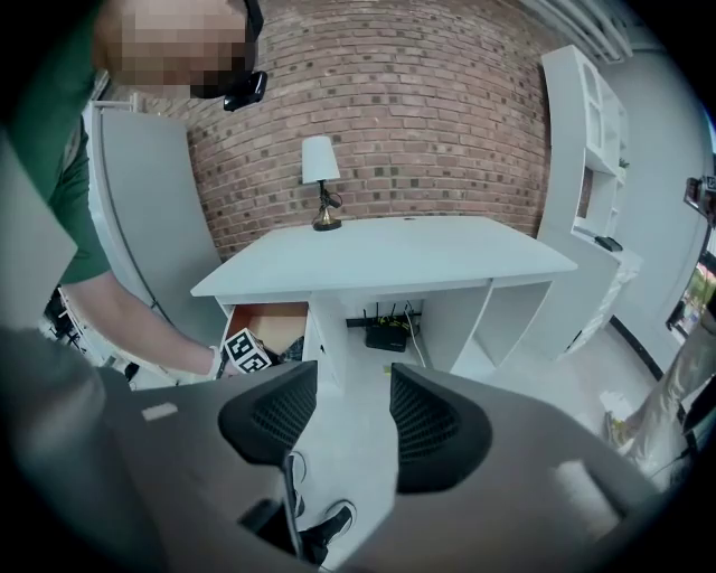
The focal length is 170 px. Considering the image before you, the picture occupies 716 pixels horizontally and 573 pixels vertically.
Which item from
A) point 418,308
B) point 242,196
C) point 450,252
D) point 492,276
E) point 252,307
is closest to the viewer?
point 492,276

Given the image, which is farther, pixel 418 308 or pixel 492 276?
pixel 418 308

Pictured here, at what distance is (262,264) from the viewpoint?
1.550 feet

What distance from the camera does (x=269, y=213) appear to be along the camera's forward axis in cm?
80.9

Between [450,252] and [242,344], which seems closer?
[242,344]

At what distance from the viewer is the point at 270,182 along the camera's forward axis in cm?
73.1

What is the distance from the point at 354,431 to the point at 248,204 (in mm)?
1210

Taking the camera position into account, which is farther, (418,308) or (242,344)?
(418,308)

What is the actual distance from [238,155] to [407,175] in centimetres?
85.9

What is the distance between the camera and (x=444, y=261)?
1.239 ft

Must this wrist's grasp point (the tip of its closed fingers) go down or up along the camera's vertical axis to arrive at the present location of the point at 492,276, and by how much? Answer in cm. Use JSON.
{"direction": "up", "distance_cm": 5.8}

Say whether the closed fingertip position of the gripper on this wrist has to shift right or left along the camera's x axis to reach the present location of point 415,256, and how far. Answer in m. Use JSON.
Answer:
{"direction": "right", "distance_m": 0.154}

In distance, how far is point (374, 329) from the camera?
1016mm

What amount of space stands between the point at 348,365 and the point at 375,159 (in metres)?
1.05

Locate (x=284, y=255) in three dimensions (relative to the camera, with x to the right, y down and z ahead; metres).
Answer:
(-0.229, -0.075, 0.508)

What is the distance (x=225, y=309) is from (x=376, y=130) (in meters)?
0.94

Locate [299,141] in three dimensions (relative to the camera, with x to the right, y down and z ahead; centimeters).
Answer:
(-26.9, -64.1, 63.7)

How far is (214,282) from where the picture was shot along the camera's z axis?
1.348 ft

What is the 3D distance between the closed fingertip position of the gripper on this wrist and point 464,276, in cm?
32.4

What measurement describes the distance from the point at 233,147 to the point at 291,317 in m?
0.90

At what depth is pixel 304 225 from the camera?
2.753 feet

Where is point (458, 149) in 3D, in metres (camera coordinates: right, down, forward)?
(0.501, -0.645, 0.644)

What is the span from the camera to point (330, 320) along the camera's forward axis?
0.63m

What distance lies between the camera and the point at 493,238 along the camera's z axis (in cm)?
49.0

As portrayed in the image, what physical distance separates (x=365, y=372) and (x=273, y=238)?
2.592 feet

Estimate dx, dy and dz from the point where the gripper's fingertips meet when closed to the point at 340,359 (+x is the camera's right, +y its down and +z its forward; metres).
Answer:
(-0.070, 0.322, 0.635)

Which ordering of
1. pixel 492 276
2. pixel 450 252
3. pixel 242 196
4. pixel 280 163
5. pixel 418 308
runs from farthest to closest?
pixel 418 308, pixel 242 196, pixel 280 163, pixel 450 252, pixel 492 276
